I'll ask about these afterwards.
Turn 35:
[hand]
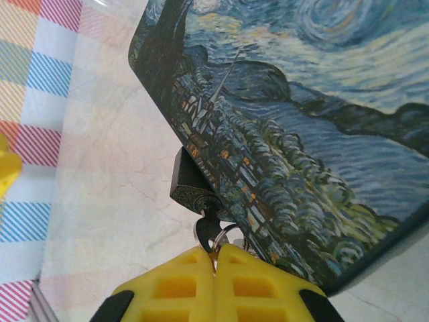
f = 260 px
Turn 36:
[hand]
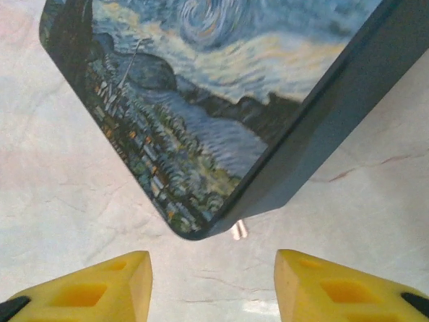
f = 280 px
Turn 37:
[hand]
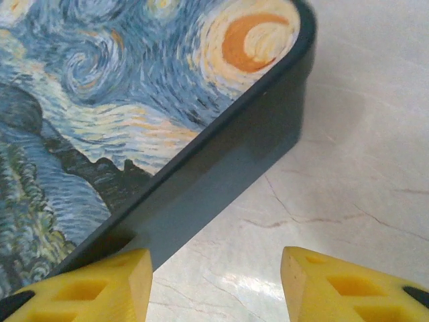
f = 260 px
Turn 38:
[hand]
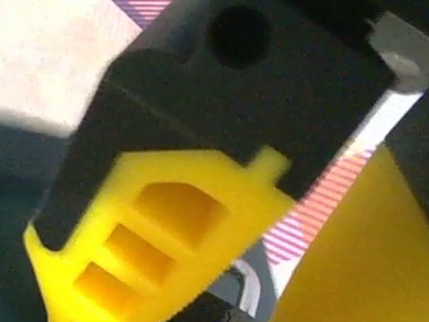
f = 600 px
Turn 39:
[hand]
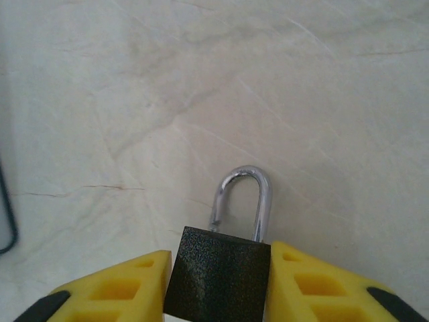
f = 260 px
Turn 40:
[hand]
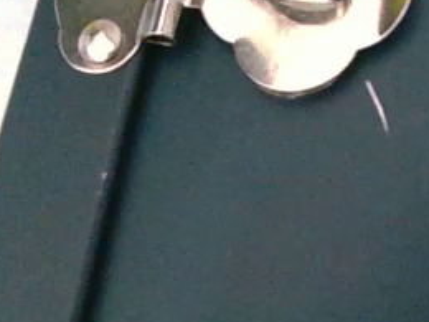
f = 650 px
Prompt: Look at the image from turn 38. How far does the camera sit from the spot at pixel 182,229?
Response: approx. 3.0 in

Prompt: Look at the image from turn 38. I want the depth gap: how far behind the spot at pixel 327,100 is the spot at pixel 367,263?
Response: approx. 1.4 in

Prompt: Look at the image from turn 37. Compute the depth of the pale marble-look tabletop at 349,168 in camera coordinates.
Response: approx. 5.0 in

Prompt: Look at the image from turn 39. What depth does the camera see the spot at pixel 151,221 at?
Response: approx. 5.0 in

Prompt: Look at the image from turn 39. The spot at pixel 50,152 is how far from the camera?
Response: approx. 6.1 in

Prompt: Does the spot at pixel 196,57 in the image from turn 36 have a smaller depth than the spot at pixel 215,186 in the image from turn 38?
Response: no

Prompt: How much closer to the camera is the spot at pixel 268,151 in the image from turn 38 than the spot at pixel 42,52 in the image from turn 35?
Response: 21.8 in

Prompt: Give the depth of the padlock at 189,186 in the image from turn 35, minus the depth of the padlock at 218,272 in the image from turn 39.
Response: 1.1 in

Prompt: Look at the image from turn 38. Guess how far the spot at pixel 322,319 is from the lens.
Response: approx. 4.0 in

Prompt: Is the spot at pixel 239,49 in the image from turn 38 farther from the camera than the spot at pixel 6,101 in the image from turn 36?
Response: no

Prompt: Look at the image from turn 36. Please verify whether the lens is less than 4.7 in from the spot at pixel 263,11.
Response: yes

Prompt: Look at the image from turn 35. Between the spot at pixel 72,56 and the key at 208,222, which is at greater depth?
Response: the spot at pixel 72,56

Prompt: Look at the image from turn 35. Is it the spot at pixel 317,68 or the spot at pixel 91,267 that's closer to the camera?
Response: the spot at pixel 317,68

